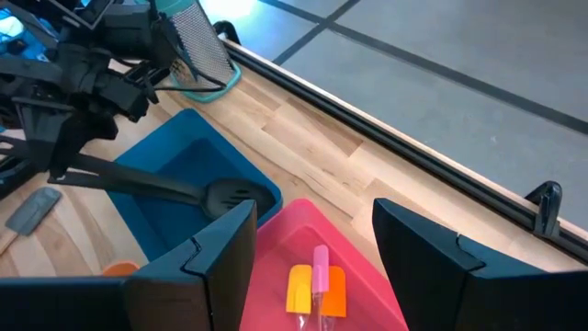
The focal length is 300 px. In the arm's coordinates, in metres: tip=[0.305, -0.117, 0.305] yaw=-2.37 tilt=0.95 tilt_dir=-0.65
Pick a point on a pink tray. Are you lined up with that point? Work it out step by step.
Pink tray: pixel (299, 229)
Going straight down, the gripper lands at: (354, 314)
Error right in the picture ≈ -0.067 m
Error up in the picture ≈ 0.111 m
Picture right, in the arm's axes = (cos(yaw), sin(yaw)) = (cos(-2.37), sin(-2.37)) = (-0.717, -0.697)
Picture up, in the arm's axes = (-sin(yaw), cos(yaw)) = (0.697, -0.717)
Move = error right × picture right + error up × picture up = -0.067 × (-0.717, -0.697) + 0.111 × (0.697, -0.717) = (0.125, -0.033) m
New position = tip + move = (0.305, -0.117) + (0.125, -0.033) = (0.430, -0.150) m
Distance to move = √(0.125² + (-0.033)²) = 0.129 m
Lined up (within 0.02 m)? 0.129 ≥ 0.02, so no
